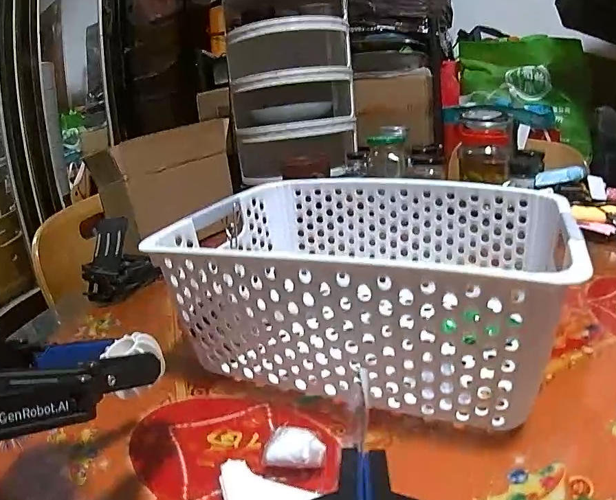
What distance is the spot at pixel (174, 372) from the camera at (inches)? 14.5 inches
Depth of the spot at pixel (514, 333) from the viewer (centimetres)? 19.8 centimetres
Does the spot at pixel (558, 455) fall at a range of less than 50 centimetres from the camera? yes
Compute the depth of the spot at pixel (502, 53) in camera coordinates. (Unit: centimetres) 104.1 centimetres
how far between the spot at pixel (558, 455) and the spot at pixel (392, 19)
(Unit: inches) 45.9 inches
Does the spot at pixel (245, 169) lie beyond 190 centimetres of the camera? no
